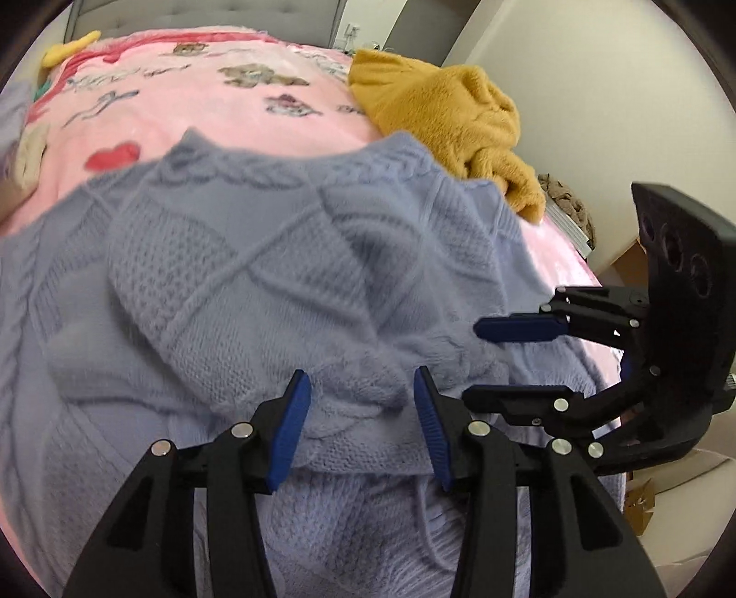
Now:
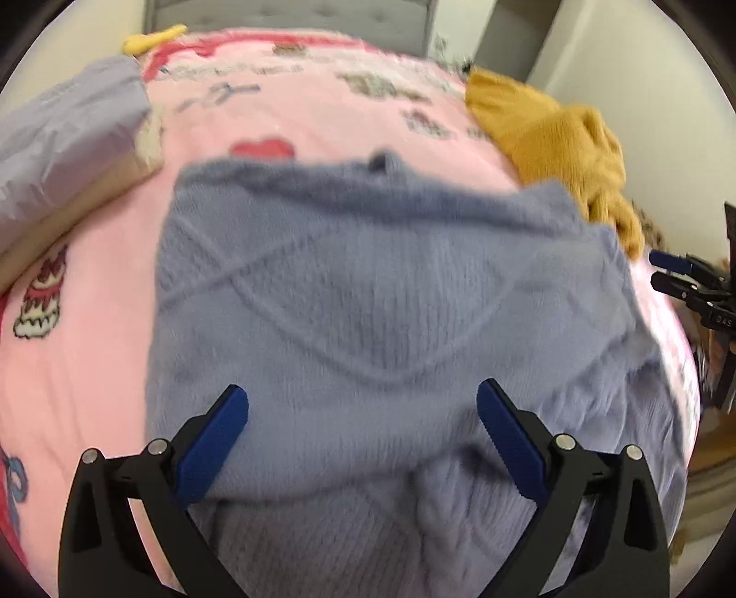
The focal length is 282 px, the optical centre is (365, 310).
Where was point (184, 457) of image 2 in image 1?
on the gripper
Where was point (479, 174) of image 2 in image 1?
[332, 145]
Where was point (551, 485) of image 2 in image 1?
on the gripper
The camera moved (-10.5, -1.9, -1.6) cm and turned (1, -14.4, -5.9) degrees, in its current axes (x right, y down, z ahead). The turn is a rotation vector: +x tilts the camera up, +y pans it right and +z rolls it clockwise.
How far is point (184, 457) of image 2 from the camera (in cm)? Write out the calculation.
Same point in image 1: it moves with the camera, so can't triangulate
Estimated depth ~ 6.0 cm
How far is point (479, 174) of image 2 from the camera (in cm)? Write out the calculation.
Same point in image 1: (332, 145)
Lens distortion: too large to triangulate
Estimated depth ~ 36.1 cm
